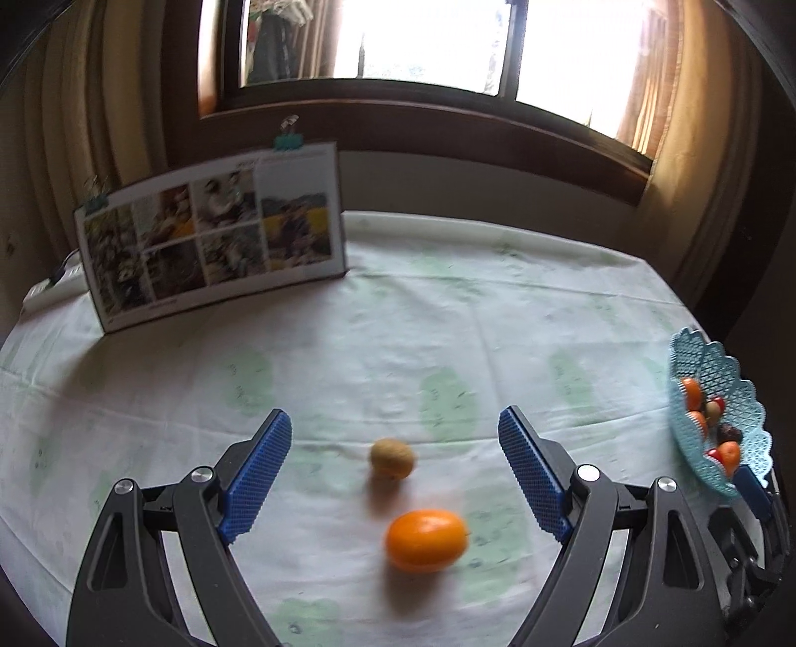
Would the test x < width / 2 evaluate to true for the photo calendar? yes
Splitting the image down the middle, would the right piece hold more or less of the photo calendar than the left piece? less
